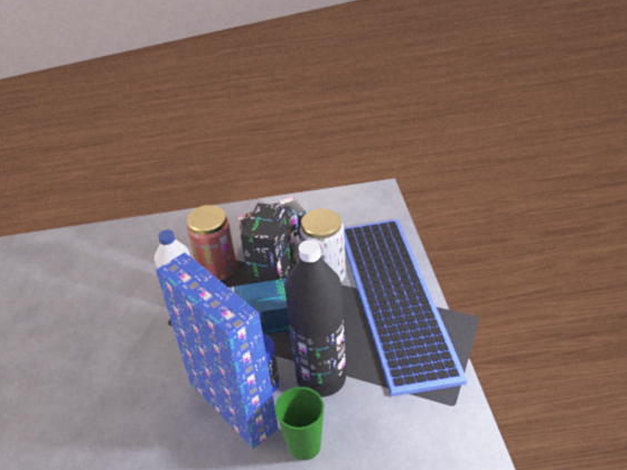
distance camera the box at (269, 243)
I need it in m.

1.24 meters

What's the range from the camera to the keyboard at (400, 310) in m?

1.28 meters

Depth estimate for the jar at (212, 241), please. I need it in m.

1.31 meters

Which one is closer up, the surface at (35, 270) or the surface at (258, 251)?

The surface at (258, 251)

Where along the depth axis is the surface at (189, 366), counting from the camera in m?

1.14 meters

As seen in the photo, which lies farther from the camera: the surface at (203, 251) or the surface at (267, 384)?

The surface at (203, 251)

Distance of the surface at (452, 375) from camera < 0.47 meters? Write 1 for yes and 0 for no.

0

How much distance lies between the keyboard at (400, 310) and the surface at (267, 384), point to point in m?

0.35 meters

